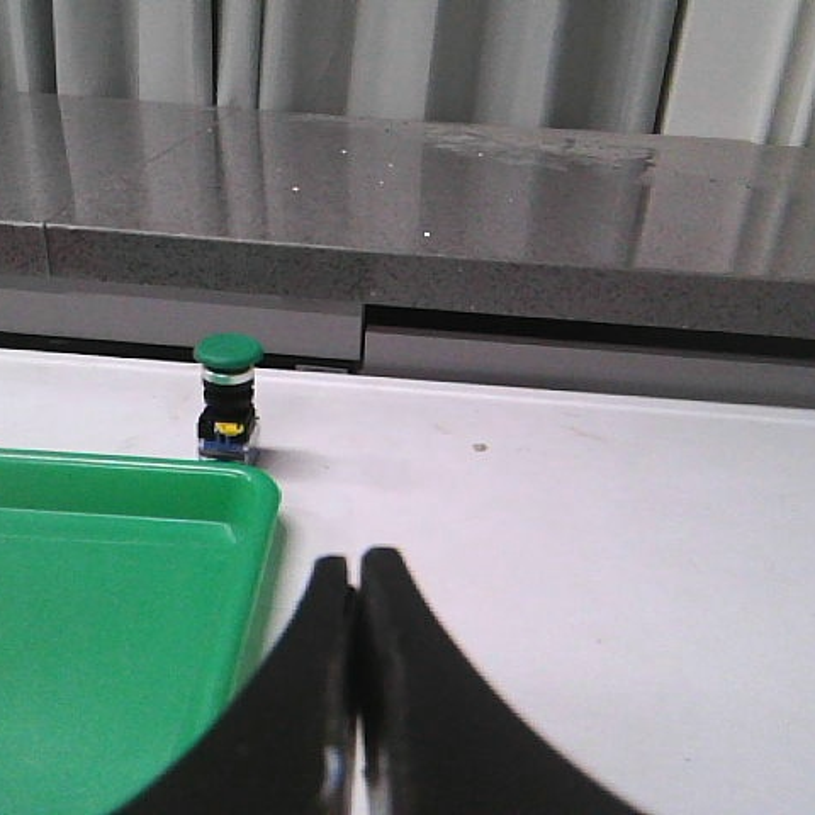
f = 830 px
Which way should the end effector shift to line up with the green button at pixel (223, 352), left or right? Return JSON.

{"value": "left"}

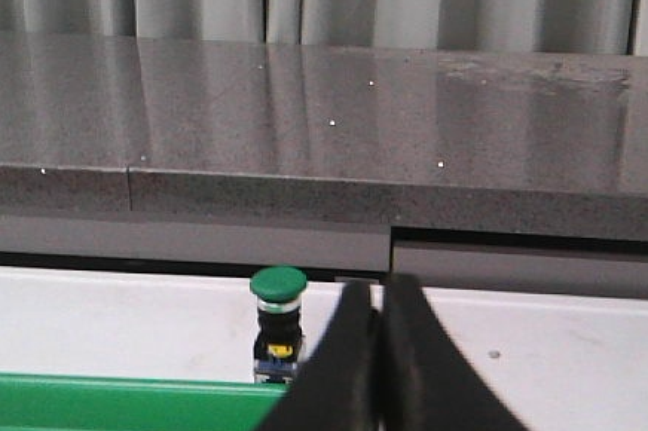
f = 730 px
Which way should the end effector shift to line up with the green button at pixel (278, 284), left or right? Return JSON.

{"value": "left"}

